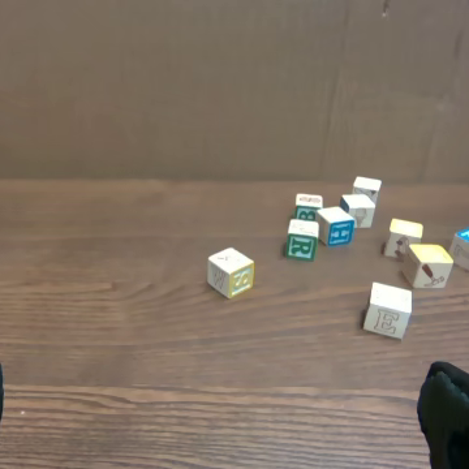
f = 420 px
<question>Does the gripper overshoot the white printed cube near (228, 265) with its fingertips when it advances 0.4 m in its pointing direction? Return JSON.</question>
<answer>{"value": true}</answer>
<question>Moving left or right — which one takes the gripper away from the cream cube near (405, 229)? Return JSON.</question>
<answer>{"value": "left"}</answer>
<question>Could you check if the white printed cube near (228, 265) is to the left or right of the cream cube near (405, 229) in this image? Return JSON.</question>
<answer>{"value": "left"}</answer>
<question>Would the gripper's fingertips pass the cream cube near (405, 229) on a forward move of 0.51 m? Return JSON.</question>
<answer>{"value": true}</answer>
